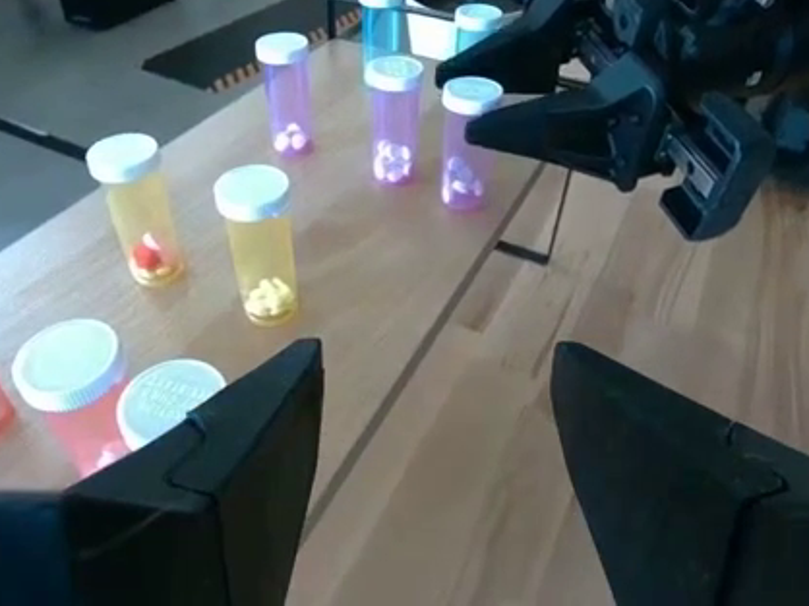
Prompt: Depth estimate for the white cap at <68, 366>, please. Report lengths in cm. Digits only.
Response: 16.0

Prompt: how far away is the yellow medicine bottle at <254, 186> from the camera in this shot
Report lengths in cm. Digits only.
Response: 22.1

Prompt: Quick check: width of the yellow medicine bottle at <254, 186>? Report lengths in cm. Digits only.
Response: 2.2

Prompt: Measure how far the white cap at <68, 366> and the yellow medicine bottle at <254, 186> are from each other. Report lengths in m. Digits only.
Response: 0.088

